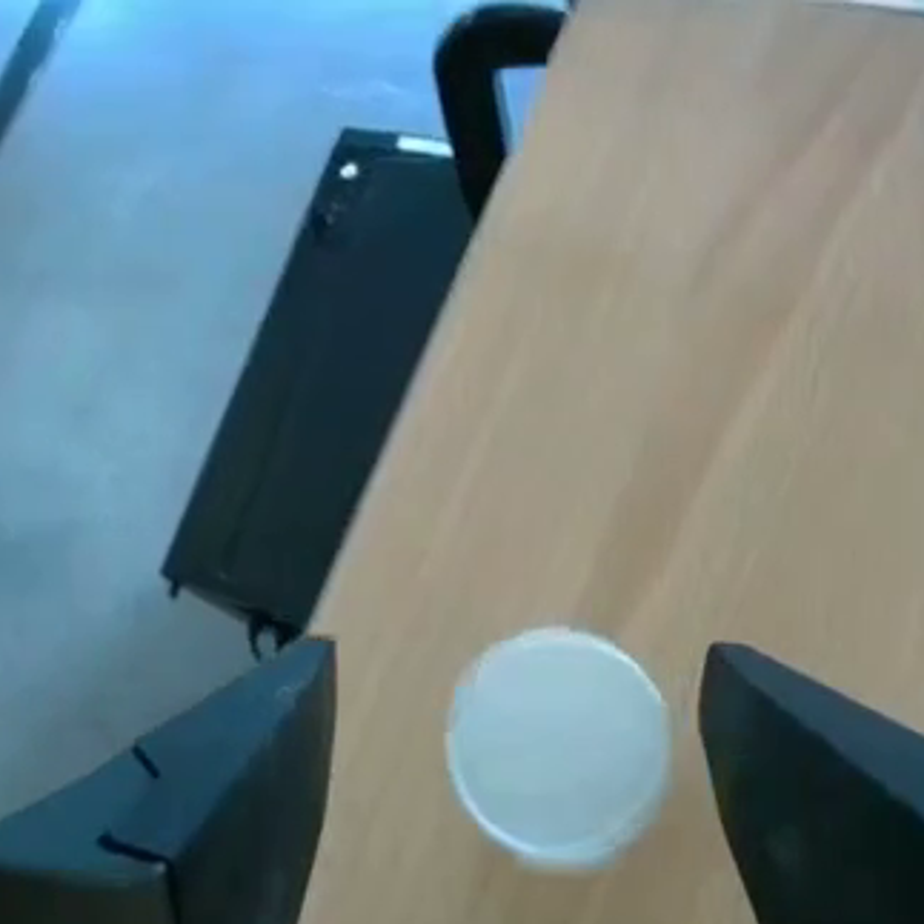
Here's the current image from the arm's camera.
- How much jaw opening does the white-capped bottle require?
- Approx. 2.6 centimeters.
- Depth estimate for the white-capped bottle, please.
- Approx. 10.7 centimeters.
